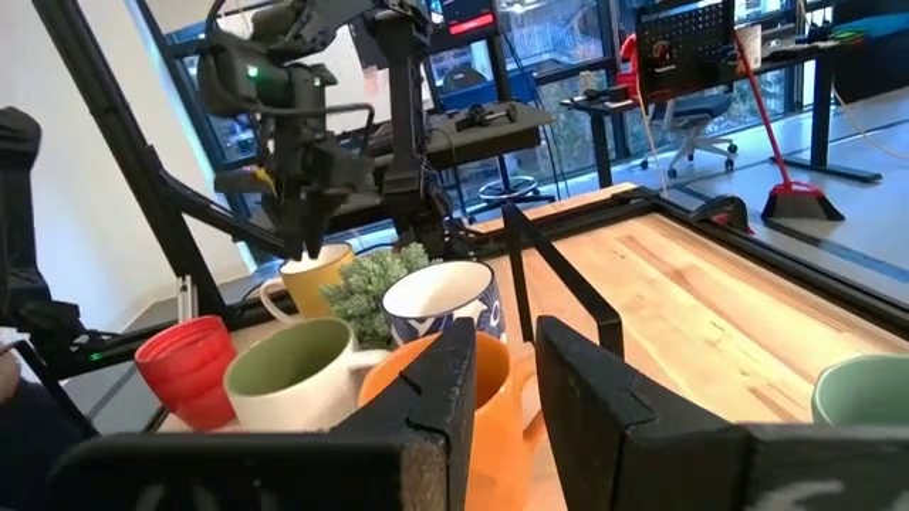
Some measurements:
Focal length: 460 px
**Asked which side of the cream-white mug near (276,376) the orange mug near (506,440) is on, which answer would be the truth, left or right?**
right

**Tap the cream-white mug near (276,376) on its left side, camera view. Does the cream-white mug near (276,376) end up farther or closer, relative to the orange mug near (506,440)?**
closer

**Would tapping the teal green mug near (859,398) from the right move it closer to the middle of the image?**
yes

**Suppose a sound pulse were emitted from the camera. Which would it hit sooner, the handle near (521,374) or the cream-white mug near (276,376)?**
the handle

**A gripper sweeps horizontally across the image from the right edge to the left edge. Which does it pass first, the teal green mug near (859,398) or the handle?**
the teal green mug

